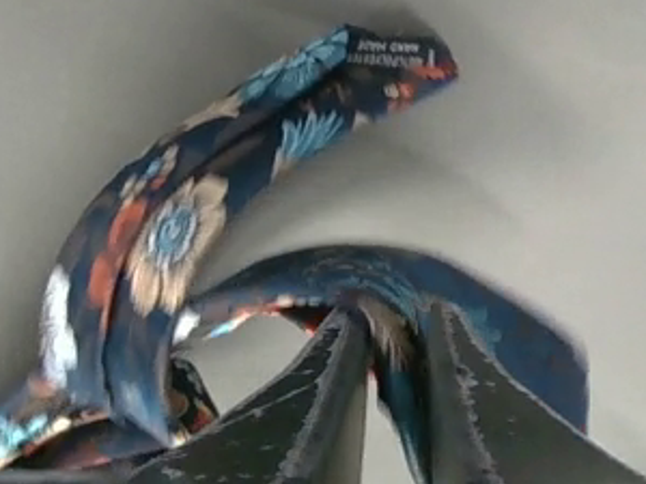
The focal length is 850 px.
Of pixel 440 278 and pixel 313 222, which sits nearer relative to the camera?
pixel 440 278

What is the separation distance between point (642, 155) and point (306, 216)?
0.093 m

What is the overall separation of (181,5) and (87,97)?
3.9cm

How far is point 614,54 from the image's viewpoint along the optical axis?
197 mm

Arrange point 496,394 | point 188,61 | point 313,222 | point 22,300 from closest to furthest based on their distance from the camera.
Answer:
1. point 496,394
2. point 188,61
3. point 313,222
4. point 22,300

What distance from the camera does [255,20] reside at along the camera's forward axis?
0.206m

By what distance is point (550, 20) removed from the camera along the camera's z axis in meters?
0.194

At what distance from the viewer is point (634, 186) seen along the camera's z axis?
0.219 m

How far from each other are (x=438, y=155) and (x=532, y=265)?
46mm

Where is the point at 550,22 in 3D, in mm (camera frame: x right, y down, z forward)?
(54, -52, 194)

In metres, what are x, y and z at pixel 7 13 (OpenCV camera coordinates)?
(-0.077, -0.056, 0.215)

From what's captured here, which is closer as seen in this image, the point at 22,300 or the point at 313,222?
the point at 313,222

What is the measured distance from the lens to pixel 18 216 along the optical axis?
0.254 meters

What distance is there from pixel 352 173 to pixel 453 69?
0.139ft

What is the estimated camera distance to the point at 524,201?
0.226m

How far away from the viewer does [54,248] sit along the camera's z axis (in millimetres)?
260

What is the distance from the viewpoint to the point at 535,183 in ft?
0.730

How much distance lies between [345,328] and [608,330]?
15.0 centimetres

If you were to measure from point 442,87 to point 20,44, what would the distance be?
0.107 m

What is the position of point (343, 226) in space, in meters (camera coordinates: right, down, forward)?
(0.006, -0.004, 0.240)

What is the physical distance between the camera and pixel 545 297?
0.809 feet

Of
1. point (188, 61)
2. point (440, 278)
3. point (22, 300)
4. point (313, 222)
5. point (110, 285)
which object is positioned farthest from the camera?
point (22, 300)

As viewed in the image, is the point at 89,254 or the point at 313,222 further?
the point at 313,222
